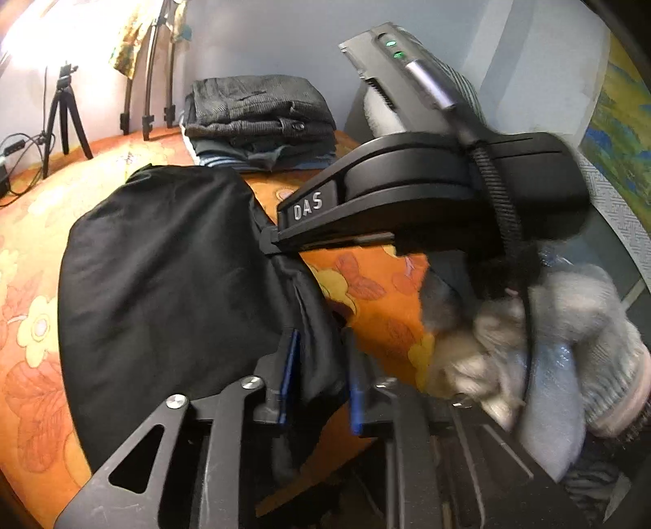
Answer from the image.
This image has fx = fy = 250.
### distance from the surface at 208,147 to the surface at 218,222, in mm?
177 millimeters

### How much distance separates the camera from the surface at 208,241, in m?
0.174 meters

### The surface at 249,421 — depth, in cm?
6.3 centimeters

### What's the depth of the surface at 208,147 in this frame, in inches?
11.3 inches

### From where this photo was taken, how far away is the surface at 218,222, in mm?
186 millimeters

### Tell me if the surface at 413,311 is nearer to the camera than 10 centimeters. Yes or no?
no

